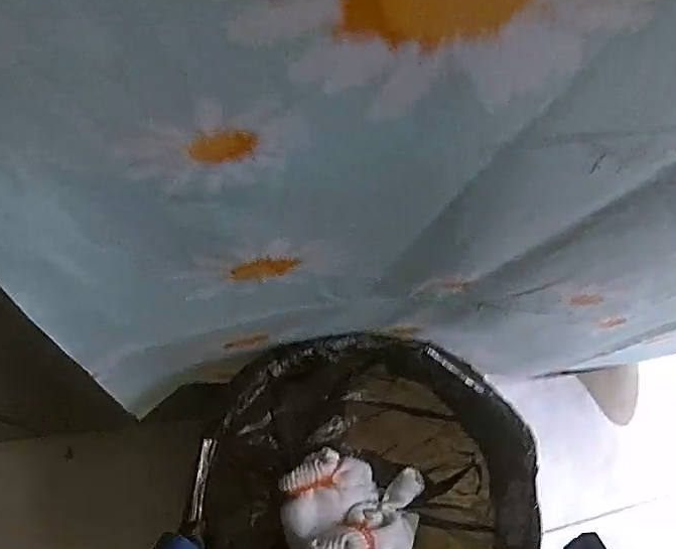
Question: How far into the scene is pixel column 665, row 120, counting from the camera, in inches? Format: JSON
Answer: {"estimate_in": 4.6}

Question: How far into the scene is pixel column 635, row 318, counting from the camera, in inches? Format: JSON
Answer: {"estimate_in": 13.6}

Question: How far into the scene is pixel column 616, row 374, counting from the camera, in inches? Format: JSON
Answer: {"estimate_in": 40.0}

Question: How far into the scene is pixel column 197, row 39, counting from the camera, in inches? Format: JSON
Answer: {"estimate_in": 3.1}

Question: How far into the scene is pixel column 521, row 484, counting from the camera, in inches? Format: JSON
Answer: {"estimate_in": 15.9}

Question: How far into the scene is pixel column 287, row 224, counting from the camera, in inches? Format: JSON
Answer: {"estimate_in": 6.3}

